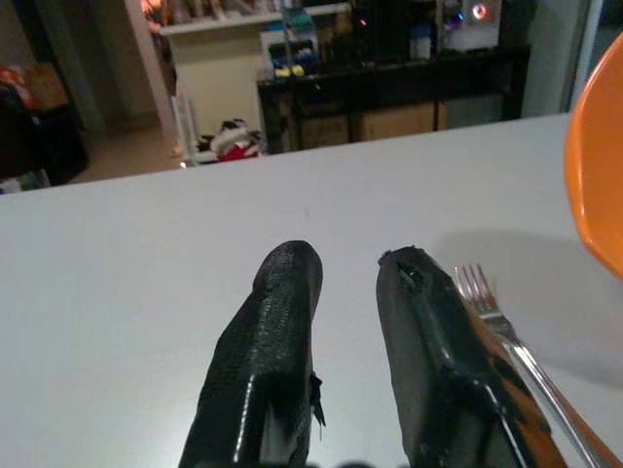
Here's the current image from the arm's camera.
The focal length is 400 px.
From where the camera stands, is pixel <413, 283> or pixel <566, 436> closer? pixel <413, 283>
From where the camera stands, is pixel <572, 370> or pixel <300, 277> closer? pixel <300, 277>
From where the camera stands, is pixel <568, 393> or pixel <253, 324> closer? pixel <253, 324>
What is the depth value of pixel <137, 364>? Give it in metres. No need to be exact. Leave out the unit. 0.30
Any idea how far pixel <568, 393> is from pixel <253, 324>? Give it in metres. No need to be exact. Leave out the unit. 0.25
